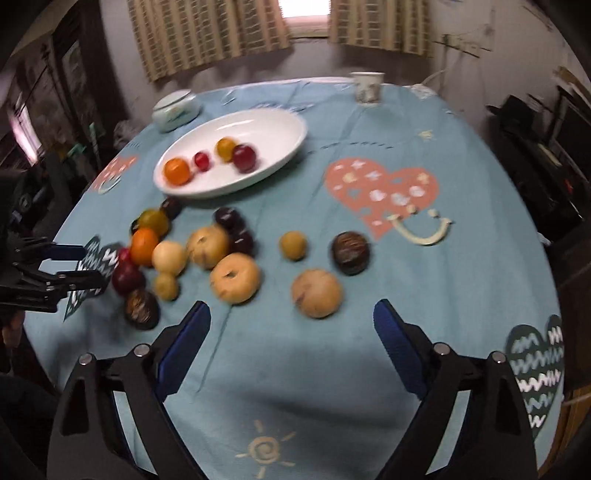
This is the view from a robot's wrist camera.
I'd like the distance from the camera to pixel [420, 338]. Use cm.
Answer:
Roughly 7.3 centimetres from the viewpoint.
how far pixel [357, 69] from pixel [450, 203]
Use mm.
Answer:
Approximately 1010 millimetres.
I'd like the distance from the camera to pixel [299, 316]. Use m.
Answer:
Pixel [299, 316] sits about 0.187 metres away.
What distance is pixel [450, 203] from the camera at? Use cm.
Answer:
Depth: 23.5 centimetres.
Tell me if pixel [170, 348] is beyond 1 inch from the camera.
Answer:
Yes.
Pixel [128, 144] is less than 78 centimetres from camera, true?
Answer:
Yes.
